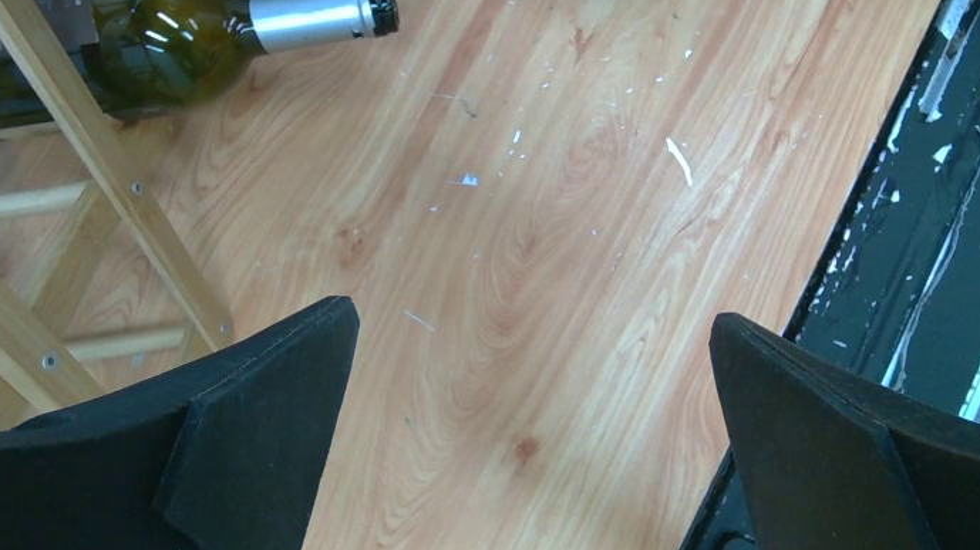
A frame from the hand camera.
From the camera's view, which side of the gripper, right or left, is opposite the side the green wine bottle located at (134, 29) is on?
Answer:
right
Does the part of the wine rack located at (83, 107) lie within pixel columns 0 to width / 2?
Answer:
yes
